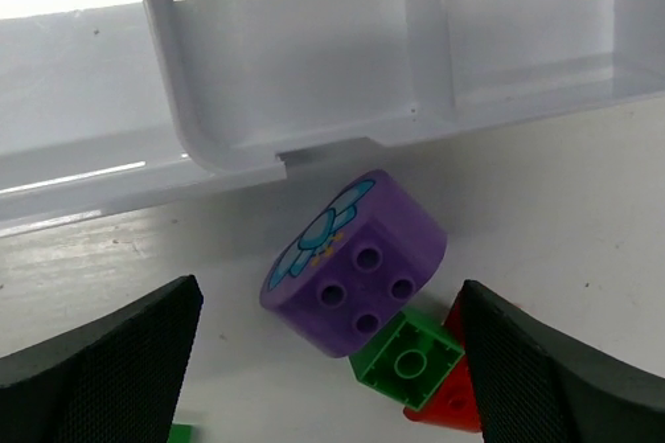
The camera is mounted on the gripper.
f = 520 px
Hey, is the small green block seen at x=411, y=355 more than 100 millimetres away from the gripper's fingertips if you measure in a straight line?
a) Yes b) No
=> b
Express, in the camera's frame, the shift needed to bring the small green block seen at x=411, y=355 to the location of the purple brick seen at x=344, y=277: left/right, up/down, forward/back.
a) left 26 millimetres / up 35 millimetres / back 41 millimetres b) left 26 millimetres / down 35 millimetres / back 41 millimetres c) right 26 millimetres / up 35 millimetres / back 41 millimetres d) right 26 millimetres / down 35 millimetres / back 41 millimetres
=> a
